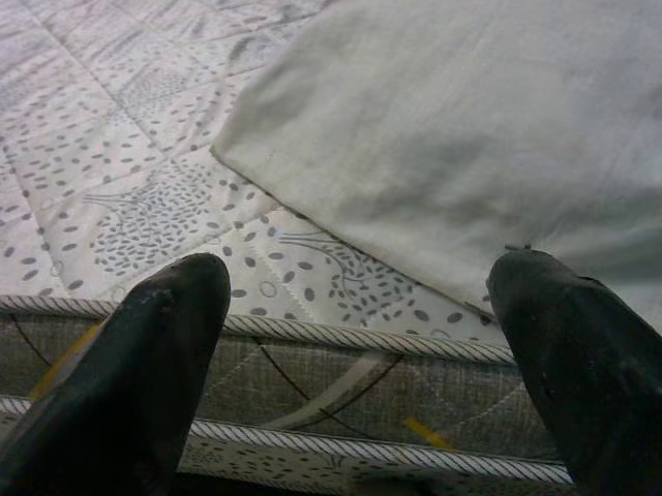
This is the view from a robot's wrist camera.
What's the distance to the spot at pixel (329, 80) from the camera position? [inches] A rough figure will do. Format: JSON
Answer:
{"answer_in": 10}
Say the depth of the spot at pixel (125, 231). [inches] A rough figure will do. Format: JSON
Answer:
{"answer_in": 11}
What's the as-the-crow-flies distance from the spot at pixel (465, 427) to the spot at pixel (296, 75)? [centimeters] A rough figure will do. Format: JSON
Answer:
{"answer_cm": 23}
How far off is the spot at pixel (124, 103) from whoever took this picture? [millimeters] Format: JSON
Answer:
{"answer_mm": 385}
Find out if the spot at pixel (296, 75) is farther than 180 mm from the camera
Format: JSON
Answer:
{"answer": true}
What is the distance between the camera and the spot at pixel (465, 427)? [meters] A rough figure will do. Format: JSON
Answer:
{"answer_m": 0.22}
